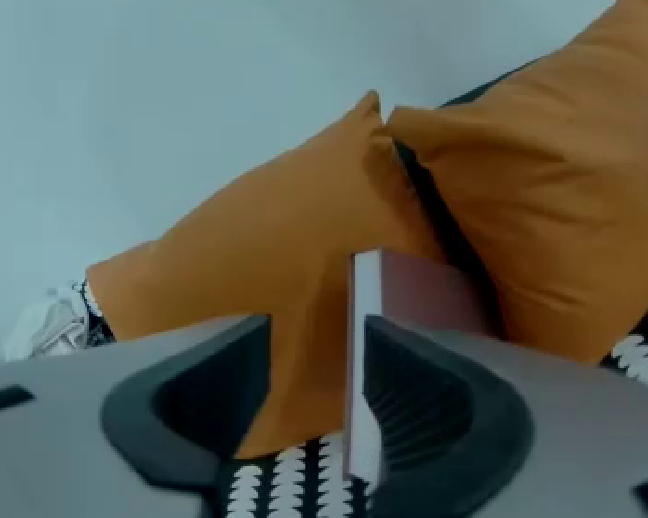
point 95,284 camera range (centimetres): 35.4
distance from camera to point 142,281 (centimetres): 33.0
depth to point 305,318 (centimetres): 29.5
